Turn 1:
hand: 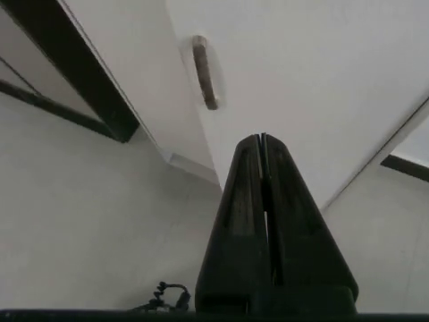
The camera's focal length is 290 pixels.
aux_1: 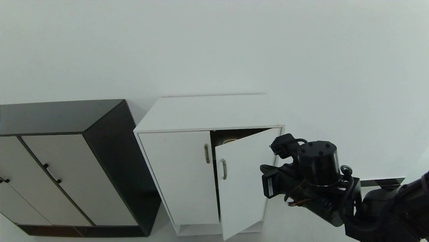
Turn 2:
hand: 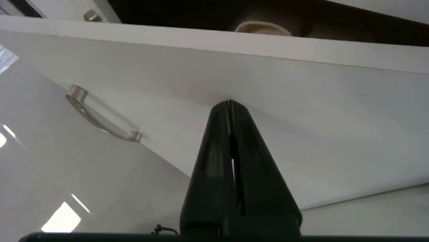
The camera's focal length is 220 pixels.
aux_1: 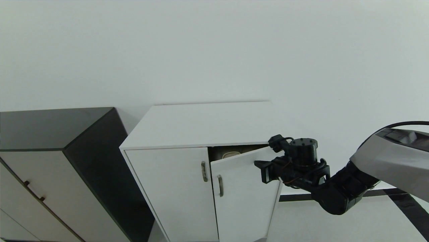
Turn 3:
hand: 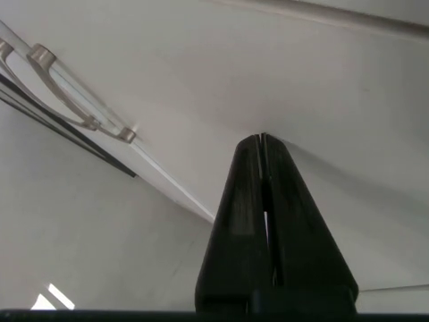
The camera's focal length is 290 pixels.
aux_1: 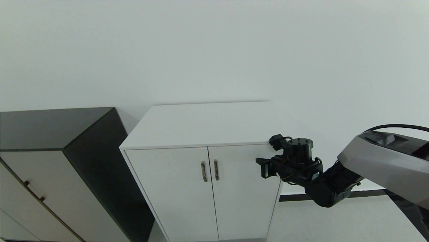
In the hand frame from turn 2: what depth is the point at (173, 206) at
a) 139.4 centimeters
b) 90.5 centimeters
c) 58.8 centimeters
b
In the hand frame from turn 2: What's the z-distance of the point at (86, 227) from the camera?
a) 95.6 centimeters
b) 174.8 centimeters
a
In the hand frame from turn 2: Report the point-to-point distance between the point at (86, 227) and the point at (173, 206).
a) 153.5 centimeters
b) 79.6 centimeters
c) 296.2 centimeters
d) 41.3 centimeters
d
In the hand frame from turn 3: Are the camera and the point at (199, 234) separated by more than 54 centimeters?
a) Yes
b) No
a
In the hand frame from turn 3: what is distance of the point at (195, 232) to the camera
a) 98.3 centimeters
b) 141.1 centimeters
a
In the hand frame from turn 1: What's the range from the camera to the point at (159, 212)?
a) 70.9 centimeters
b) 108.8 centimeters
b
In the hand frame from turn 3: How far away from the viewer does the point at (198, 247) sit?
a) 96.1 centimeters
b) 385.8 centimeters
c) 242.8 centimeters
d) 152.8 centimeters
a
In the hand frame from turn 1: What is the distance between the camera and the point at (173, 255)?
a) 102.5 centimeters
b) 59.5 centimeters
a
